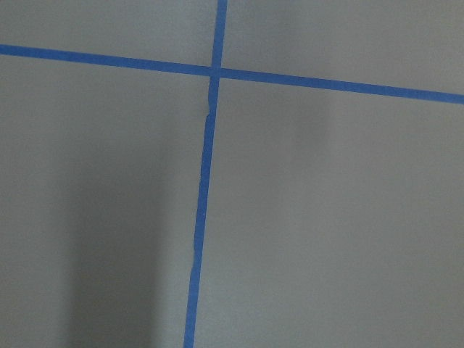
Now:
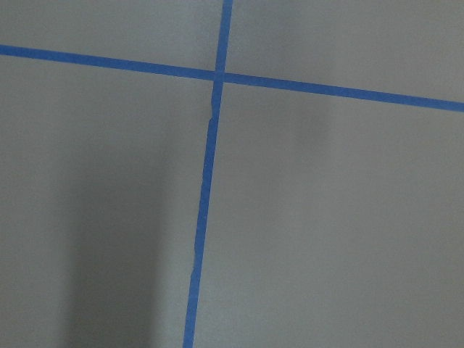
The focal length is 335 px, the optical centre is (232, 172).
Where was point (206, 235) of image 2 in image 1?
[205, 232]
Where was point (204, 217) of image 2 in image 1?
[203, 214]
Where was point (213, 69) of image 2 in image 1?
[209, 64]
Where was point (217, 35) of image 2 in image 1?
[213, 31]
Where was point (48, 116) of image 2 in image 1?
[45, 115]
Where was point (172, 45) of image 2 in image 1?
[167, 41]
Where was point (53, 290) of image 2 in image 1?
[52, 289]
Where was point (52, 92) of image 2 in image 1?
[48, 91]
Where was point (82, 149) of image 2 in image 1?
[79, 148]
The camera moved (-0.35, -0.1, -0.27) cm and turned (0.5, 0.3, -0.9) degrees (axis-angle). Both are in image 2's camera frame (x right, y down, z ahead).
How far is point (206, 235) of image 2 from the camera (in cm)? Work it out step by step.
In image 1: (205, 232)
Lens distortion: small
Corrected for the turn = (205, 232) rotated by (-0.5, -0.3, 0.9) degrees = (202, 235)
Disparity in x = 202 - 206 = -4 px, too small to triangulate
Depth ≈ 34.7 cm
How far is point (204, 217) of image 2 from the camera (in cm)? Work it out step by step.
In image 1: (203, 214)
Lens distortion: small
Corrected for the turn = (203, 214) rotated by (-0.5, -0.3, 0.9) degrees = (201, 217)
Disparity in x = 201 - 204 = -3 px, too small to triangulate
Depth ≈ 34.7 cm
